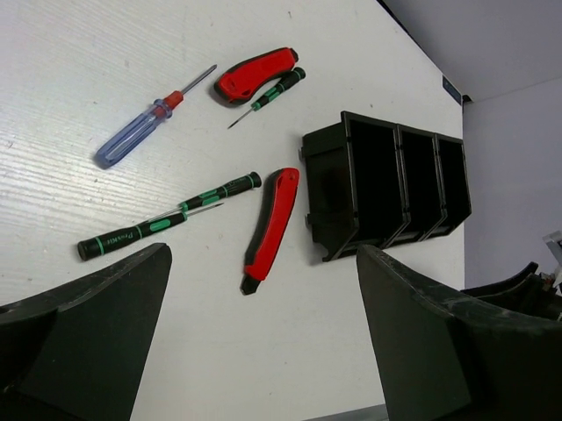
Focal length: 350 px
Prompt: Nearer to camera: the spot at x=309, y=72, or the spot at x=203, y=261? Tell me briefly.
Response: The spot at x=203, y=261.

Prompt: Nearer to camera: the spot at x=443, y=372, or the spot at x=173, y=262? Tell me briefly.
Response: The spot at x=443, y=372.

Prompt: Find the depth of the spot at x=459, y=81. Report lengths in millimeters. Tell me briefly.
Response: It's 850 mm away.

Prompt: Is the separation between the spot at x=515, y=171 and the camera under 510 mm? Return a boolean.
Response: False

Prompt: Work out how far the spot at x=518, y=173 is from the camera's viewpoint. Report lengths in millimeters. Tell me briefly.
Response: It's about 805 mm away.

